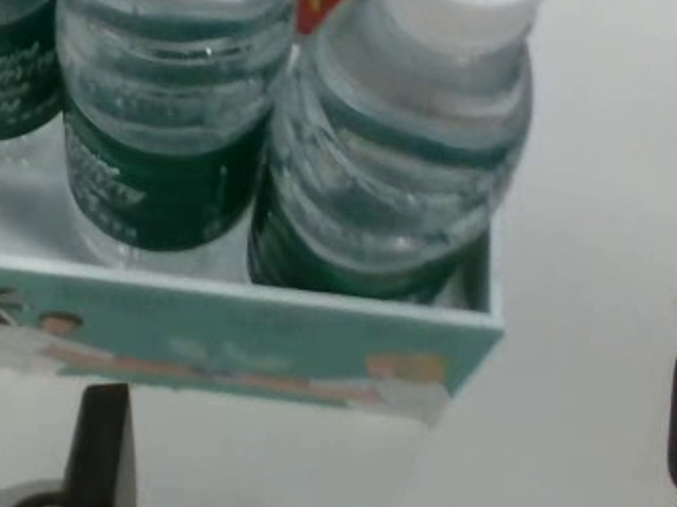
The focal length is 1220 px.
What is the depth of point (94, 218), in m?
0.361
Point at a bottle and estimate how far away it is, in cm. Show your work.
Position in the image: (400, 124)
Edge pixels: (298, 63), (530, 112)
Size in pixels = sqrt((530 - 298)**2 + (112 - 63)**2) = 237 px
Physical size ~ 5.2 cm
Distance from the camera = focal length * physical size / size in pixels = 1220 * 5.2 / 237 = 26.8 cm
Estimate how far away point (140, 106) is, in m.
0.298
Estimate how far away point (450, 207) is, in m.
0.279
